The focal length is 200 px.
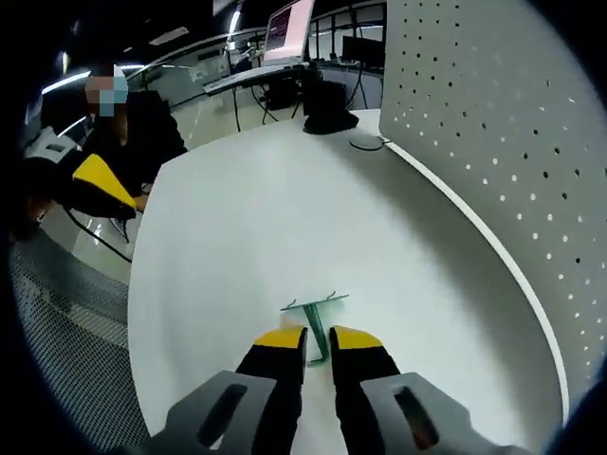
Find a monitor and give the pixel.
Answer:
(285, 19)

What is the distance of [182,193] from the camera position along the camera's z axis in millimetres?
230

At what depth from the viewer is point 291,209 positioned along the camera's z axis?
196mm

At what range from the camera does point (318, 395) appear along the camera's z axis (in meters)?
0.09

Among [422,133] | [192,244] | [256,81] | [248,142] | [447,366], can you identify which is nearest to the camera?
[447,366]

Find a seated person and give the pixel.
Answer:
(142,133)

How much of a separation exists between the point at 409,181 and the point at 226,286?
0.23 meters

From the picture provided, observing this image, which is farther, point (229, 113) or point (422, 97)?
point (229, 113)

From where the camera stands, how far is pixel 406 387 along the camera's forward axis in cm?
4.7

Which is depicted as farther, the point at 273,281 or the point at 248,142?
the point at 248,142

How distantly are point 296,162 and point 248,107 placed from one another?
149.44 inches

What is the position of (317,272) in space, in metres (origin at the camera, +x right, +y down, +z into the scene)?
(0.001, 0.030, 0.151)

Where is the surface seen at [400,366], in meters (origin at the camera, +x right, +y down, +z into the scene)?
(0.056, 0.088, 0.102)

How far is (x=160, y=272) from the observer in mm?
152

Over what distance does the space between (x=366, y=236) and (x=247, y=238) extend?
0.11 meters

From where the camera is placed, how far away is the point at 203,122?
269.4cm

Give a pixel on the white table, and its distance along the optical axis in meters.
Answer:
(247, 237), 0.176 meters

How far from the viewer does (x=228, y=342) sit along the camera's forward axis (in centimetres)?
11.6

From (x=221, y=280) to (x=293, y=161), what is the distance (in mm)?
177

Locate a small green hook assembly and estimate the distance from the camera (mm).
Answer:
(314, 306), 128 mm

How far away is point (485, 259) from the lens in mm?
145
